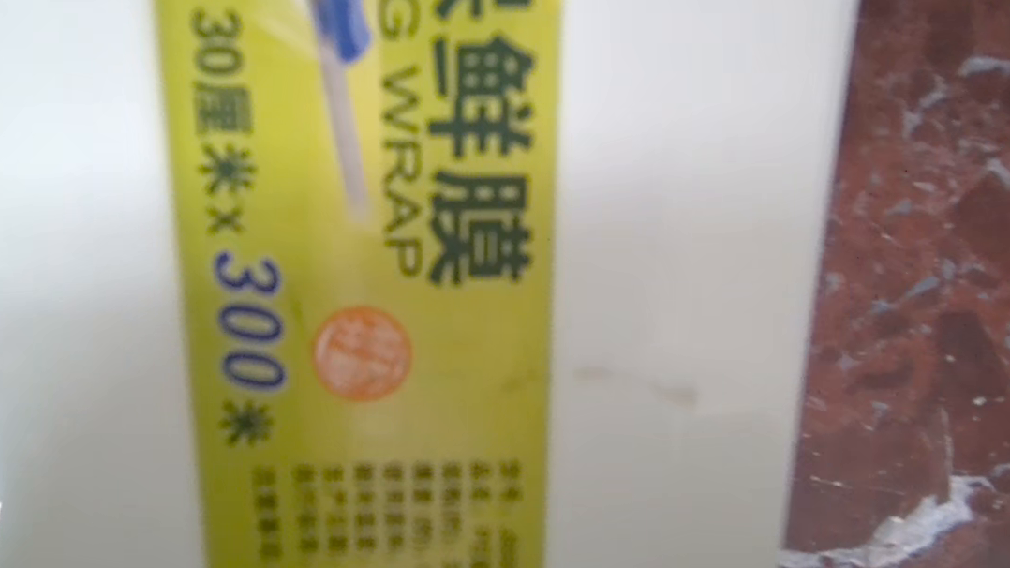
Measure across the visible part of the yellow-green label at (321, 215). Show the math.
Physical size ~ 3.3 cm
Edges: (178, 215), (553, 215)
Size in pixels = 553 - 178 = 375 px
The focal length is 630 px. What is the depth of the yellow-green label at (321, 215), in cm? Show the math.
Depth = focal length * physical size / size in pixels = 630 * 3.3 / 375 = 5.5 cm
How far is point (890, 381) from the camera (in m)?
0.190
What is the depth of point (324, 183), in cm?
5.4
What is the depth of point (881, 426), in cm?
19.1
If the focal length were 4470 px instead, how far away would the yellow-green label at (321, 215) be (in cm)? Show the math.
Depth = focal length * physical size / size in pixels = 4470 * 3.3 / 375 = 39.3 cm
